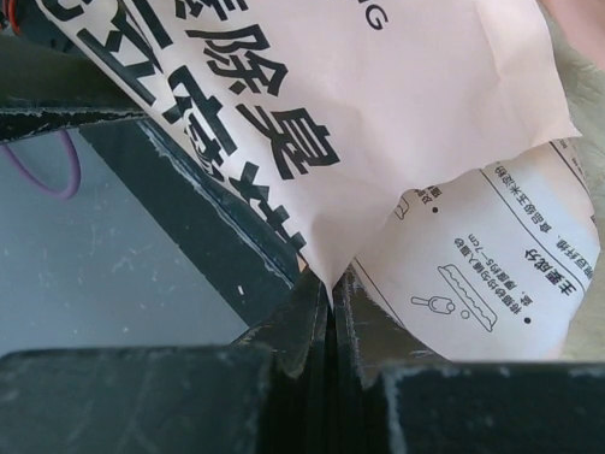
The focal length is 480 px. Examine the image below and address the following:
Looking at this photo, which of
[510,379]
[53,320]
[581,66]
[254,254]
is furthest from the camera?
[53,320]

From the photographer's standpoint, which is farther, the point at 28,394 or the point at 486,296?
the point at 486,296

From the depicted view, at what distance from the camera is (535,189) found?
5.57 inches

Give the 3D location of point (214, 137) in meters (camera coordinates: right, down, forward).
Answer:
(-0.020, -0.021, 0.110)

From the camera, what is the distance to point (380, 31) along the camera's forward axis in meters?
0.128

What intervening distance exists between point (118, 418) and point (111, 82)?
13.2 cm

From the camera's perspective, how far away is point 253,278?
12.25 inches

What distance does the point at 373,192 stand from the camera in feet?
0.398

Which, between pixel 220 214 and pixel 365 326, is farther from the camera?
pixel 220 214

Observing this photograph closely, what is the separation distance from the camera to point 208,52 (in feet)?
0.384

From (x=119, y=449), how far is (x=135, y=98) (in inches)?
4.32

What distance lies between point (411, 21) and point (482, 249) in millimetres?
71

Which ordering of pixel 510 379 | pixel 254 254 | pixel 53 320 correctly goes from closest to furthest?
1. pixel 510 379
2. pixel 254 254
3. pixel 53 320

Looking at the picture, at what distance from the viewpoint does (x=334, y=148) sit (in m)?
0.120

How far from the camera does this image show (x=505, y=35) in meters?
0.131

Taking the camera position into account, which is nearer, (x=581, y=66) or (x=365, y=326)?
(x=365, y=326)

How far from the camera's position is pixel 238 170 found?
108 mm

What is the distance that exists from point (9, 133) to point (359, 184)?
0.088 m

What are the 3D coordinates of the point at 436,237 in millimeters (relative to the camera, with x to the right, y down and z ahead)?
(41, 3, 143)

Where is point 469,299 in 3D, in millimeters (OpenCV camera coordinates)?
(51, 22, 141)

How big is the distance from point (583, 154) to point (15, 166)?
426 millimetres

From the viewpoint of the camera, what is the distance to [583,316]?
223mm

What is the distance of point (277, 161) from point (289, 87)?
0.083ft
